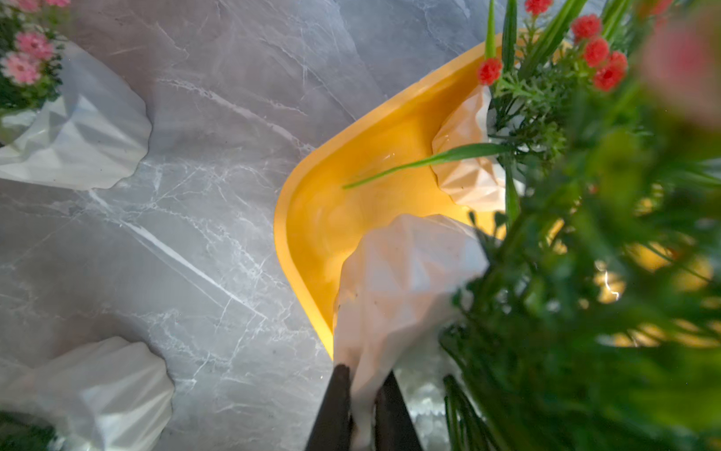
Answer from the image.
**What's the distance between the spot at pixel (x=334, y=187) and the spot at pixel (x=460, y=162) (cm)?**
10.3 centimetres

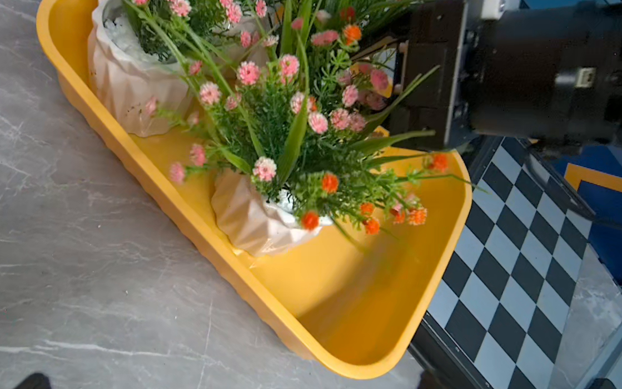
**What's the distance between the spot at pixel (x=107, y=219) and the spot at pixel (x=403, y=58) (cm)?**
23.1 centimetres

